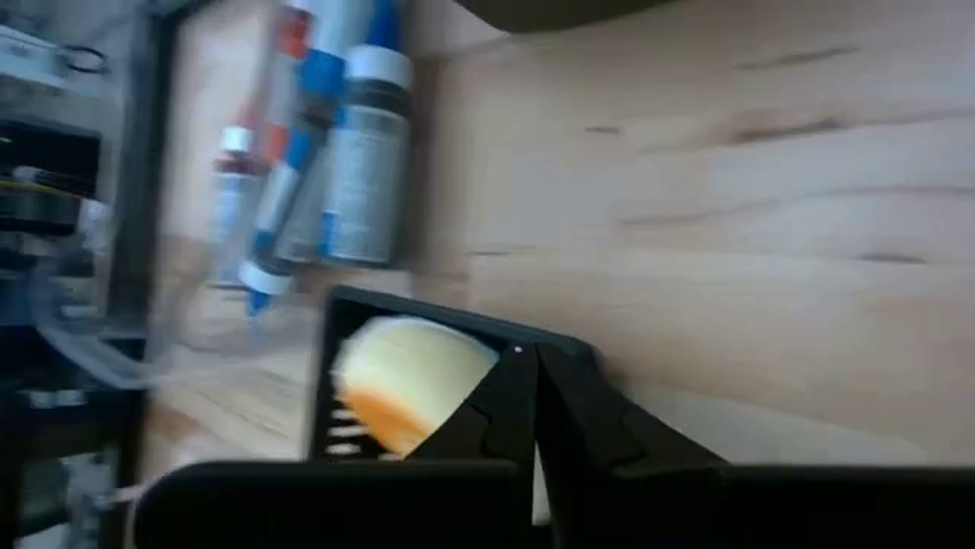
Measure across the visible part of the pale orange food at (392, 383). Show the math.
Actual span ≈ 3.7 cm
Endpoints: (359, 421), (444, 327)
Span in pixels = √((444 - 359)² + (421 - 327)²) = 127 px
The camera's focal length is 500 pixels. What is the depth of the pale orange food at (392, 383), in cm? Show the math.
Distance = focal length × actual span / span in pixels = 500 × 3.7 / 127 = 14.6 cm
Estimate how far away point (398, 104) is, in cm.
21.6
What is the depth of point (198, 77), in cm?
40.7
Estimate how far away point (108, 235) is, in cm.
46.6
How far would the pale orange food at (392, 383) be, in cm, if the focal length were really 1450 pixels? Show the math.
Distance = focal length × actual span / span in pixels = 1450 × 3.7 / 127 = 42.2 cm
